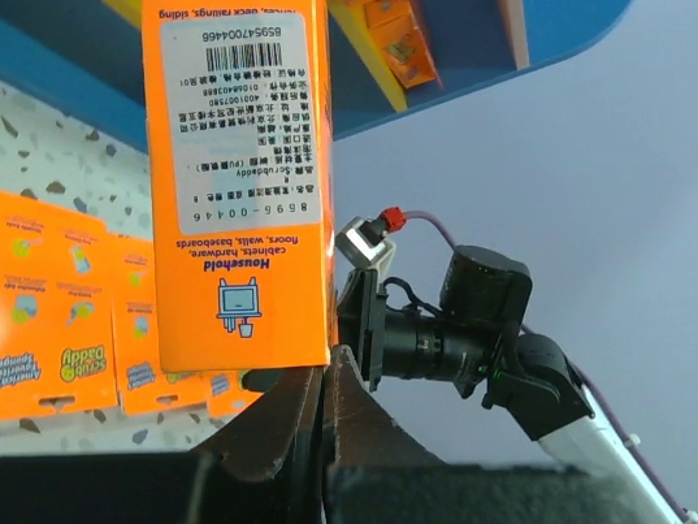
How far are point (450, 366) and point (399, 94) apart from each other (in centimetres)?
28.9

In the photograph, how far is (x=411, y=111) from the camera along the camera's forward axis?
562 mm

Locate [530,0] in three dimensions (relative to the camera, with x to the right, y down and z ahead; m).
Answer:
(0.190, -0.272, 0.526)

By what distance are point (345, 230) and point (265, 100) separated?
35.0 centimetres

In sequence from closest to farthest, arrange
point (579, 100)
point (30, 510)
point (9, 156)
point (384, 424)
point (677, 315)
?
point (30, 510) → point (384, 424) → point (9, 156) → point (677, 315) → point (579, 100)

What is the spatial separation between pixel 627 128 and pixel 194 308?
86.9cm

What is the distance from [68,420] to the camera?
39.2 cm

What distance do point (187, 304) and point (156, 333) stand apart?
0.380 meters

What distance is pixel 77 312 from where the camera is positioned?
0.375m

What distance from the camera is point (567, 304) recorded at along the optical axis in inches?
30.89

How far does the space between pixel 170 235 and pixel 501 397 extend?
37.9 cm

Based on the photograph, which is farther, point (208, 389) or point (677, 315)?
point (677, 315)

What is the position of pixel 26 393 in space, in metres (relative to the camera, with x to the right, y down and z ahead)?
(-0.208, 0.085, 0.325)

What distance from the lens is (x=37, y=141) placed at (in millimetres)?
432

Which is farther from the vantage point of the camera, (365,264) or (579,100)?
(579,100)

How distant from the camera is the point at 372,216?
94.0 cm

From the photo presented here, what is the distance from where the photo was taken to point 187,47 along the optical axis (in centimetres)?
9.3

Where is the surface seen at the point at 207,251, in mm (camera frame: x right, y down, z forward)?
(-26, -2, 95)

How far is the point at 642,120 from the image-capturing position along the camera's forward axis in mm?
785

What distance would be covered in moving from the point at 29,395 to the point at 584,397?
1.367 ft

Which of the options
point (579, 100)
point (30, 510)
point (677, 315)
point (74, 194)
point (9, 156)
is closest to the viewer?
point (30, 510)

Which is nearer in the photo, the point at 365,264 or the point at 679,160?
the point at 365,264

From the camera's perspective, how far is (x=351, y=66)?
1.950 ft
